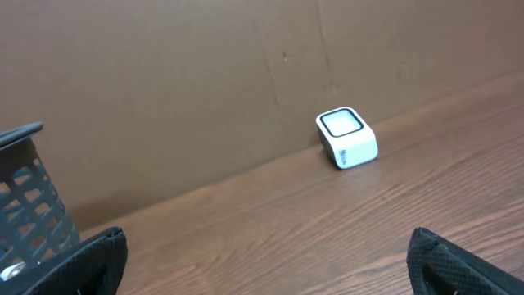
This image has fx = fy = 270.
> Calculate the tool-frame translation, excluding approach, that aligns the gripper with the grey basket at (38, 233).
251 millimeters to the left; 144 millimeters down.
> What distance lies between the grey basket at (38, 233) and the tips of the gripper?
Approx. 327 millimeters.
